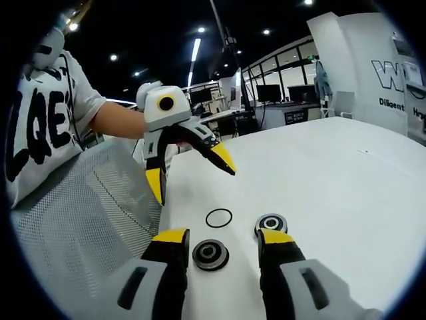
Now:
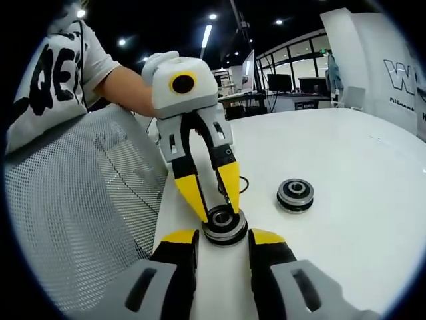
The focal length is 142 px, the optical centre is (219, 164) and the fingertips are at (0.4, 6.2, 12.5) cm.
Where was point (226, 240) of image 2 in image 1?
[213, 268]
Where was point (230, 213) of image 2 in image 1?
[215, 246]
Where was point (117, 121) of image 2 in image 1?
[111, 155]
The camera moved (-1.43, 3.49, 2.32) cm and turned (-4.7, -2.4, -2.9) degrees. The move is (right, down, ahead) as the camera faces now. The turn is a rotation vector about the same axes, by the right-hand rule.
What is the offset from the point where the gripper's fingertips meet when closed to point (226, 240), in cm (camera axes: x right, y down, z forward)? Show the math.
Match in image 1: (213, 268)
Lens distortion: too large to triangulate
Depth by eye ≈ 11.1 cm
Right of the camera ≈ 0.7 cm
Down from the camera ≈ 6.7 cm
Offset = (right, down, depth) - fingertips = (0.7, 6.7, 11.1) - (0.4, 6.2, 12.5) = (0.3, 0.5, -1.4) cm
Between the fingers? yes
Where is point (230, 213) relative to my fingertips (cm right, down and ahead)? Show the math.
Match in image 1: (215, 246)
Lens distortion: too large to triangulate
Depth by eye ≈ 13.0 cm
Right of the camera ≈ 1.1 cm
Down from the camera ≈ 4.7 cm
Offset = (right, down, depth) - fingertips = (1.1, 4.7, 13.0) - (0.4, 6.2, 12.5) = (0.7, -1.5, 0.5) cm
Between the fingers? maybe
